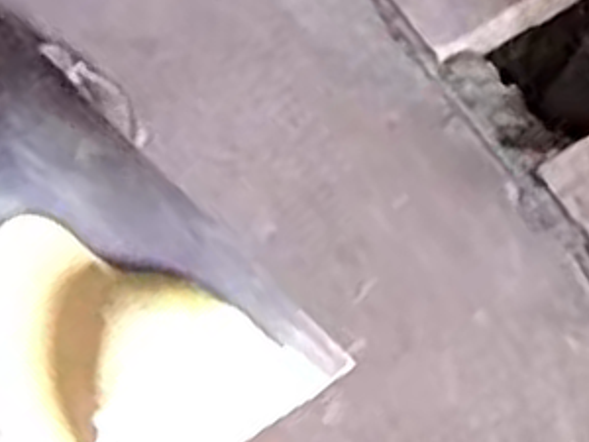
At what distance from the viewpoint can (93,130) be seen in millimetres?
326

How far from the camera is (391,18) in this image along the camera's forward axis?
106.0cm

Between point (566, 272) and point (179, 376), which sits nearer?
point (179, 376)

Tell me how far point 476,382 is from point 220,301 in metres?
0.638

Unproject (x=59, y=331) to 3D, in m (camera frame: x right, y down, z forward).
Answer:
(-0.053, 0.025, 0.317)

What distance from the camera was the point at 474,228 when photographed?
98.5 cm

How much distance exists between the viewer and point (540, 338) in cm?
94.4

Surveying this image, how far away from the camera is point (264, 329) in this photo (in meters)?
0.316

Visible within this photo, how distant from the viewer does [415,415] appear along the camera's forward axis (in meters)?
0.920

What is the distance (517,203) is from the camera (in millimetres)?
993

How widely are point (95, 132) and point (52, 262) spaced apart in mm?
32

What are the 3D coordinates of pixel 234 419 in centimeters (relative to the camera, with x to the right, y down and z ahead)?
(-1.4, 4.5, 31.6)

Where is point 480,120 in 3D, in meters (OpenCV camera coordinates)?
(0.134, -0.073, 1.028)

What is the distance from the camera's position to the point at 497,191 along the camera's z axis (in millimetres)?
998

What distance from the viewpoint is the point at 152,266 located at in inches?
12.55

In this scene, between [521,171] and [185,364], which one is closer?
[185,364]

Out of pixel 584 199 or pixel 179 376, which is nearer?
pixel 179 376

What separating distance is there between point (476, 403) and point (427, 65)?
26.4cm

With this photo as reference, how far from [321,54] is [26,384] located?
0.753 m

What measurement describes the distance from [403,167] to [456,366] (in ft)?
0.508

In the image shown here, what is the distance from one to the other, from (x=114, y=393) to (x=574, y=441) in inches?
25.78
